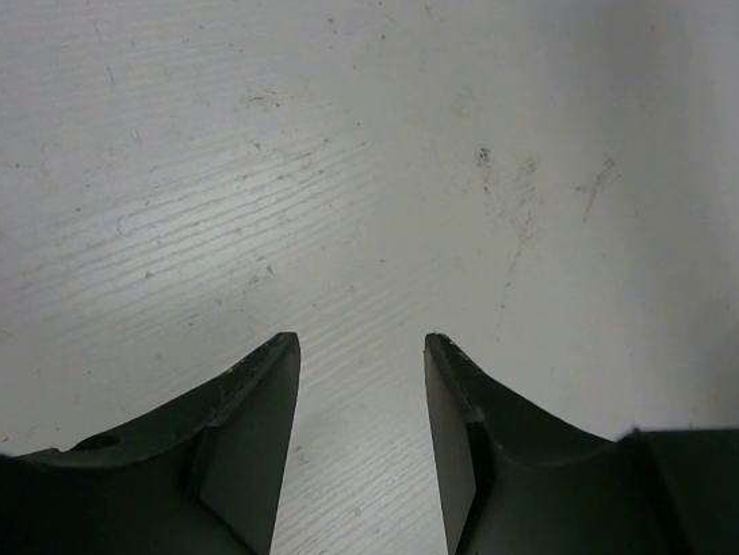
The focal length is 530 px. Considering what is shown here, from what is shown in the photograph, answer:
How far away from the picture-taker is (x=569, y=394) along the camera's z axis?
271 mm

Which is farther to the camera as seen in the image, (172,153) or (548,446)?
(172,153)

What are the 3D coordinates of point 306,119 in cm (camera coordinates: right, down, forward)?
(-2.7, -6.7, 22.7)

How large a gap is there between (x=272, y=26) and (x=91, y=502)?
0.220 meters

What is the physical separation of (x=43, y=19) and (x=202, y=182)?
2.96 inches

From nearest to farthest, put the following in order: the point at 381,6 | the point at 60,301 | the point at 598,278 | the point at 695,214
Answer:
the point at 60,301, the point at 381,6, the point at 598,278, the point at 695,214

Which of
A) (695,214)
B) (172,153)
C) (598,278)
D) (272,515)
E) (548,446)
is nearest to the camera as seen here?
(548,446)

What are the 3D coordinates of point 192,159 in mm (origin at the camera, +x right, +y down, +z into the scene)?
(-67, -45, 201)

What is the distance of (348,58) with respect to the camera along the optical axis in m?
0.242

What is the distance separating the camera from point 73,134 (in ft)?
0.600

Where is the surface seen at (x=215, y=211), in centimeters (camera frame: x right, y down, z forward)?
(-5.8, -2.5, 20.1)

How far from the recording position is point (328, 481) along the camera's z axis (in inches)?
8.02

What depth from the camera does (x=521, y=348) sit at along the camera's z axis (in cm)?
26.1

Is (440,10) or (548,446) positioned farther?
(440,10)

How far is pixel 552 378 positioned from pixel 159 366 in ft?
0.619

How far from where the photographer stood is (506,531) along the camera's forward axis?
0.209 feet

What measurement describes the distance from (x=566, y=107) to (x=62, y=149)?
261mm

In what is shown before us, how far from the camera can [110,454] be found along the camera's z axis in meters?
0.068

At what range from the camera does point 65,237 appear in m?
0.176

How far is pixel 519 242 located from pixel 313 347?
0.126 meters

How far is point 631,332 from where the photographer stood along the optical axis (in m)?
0.302

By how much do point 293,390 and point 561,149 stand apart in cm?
22.3
